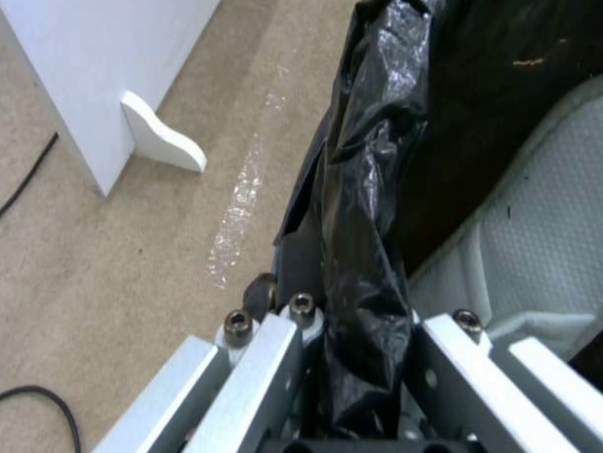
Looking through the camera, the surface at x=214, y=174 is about 63.2 centimeters away.
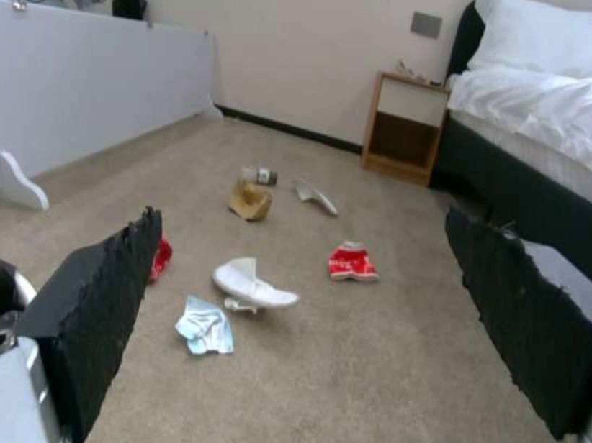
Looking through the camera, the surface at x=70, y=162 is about 124.5 centimeters away.
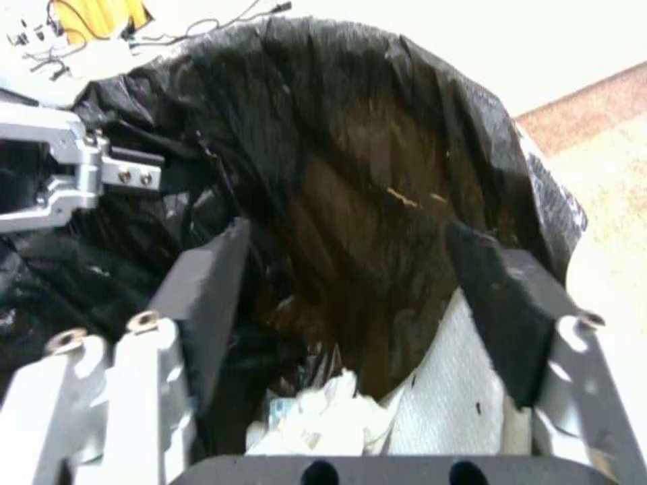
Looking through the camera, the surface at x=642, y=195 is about 70.7 centimeters away.
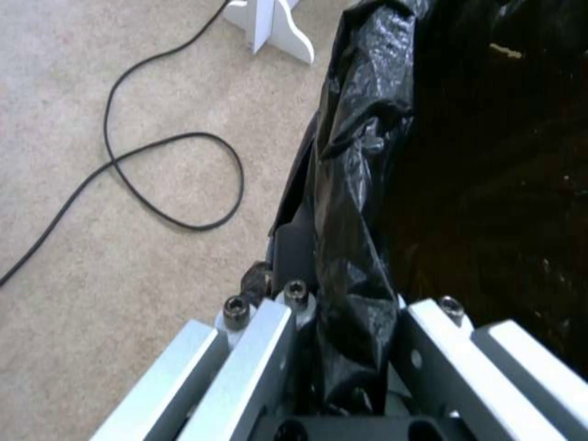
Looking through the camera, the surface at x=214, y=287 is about 52.8 centimeters away.
